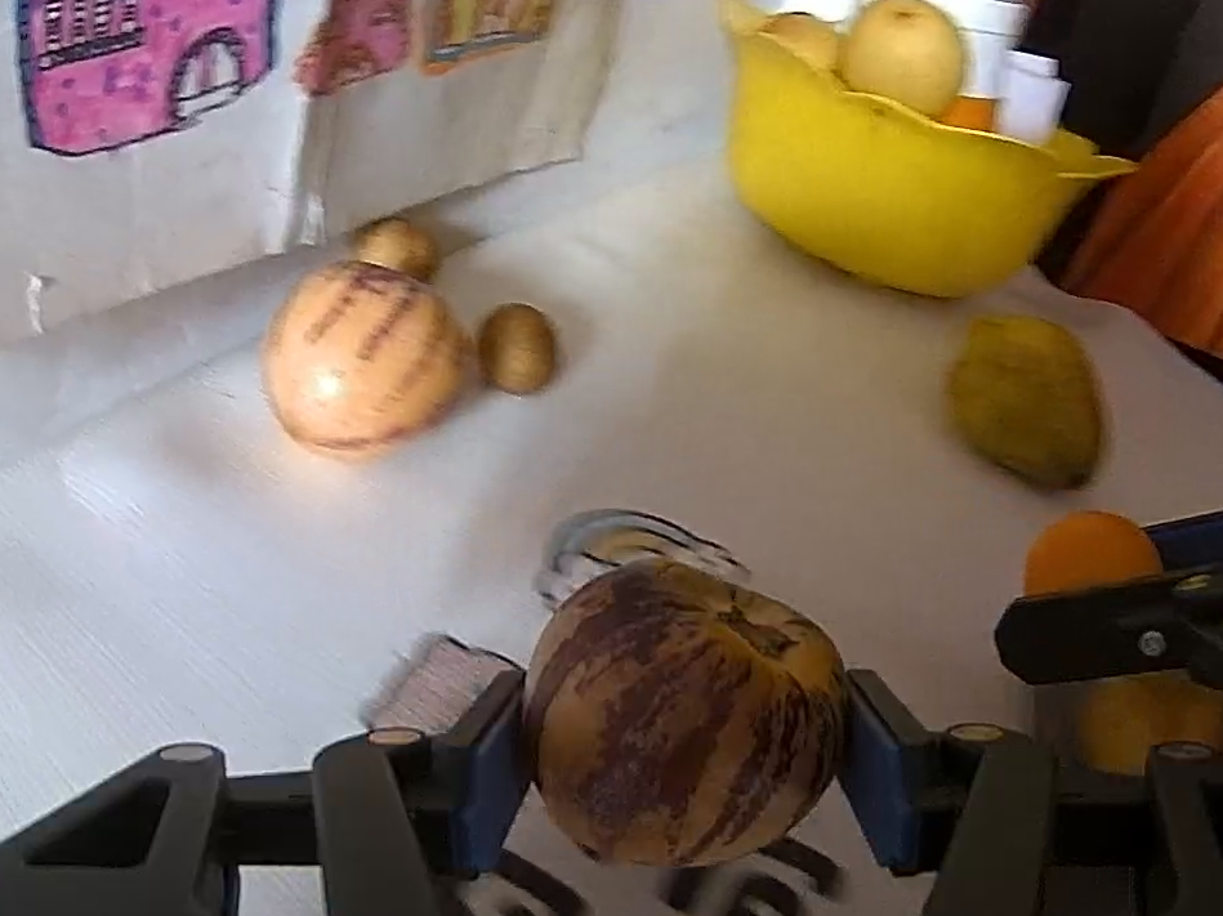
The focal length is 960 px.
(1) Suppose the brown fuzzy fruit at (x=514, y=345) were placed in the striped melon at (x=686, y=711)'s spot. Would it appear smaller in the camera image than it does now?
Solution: no
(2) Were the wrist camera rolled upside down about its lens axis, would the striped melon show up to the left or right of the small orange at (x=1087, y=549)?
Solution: right
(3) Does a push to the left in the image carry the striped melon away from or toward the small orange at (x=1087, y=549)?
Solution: away from
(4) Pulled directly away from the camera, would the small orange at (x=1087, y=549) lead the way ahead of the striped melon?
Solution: yes
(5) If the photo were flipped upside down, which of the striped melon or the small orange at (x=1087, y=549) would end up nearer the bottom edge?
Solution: the small orange
